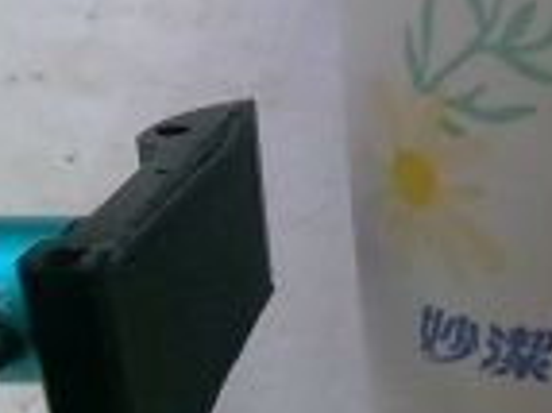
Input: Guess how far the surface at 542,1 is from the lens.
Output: 5.9cm
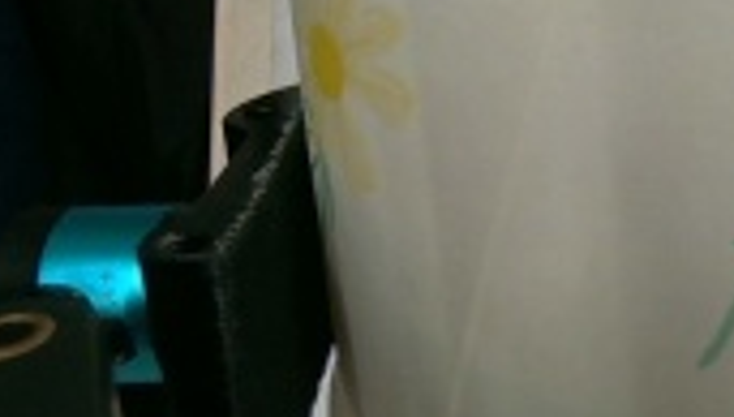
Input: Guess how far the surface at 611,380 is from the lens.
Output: 7.6cm
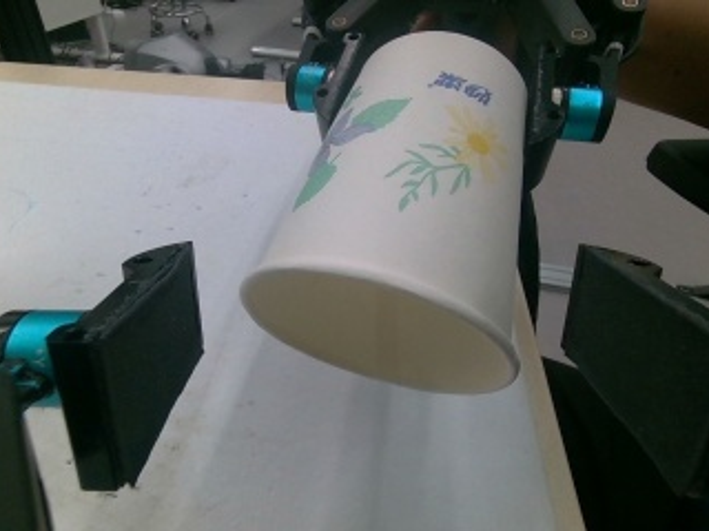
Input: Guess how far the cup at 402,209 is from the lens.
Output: 9.7cm
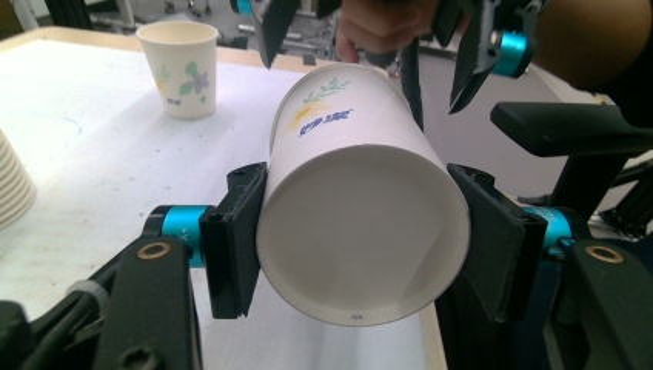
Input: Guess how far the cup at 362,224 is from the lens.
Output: 7.7cm
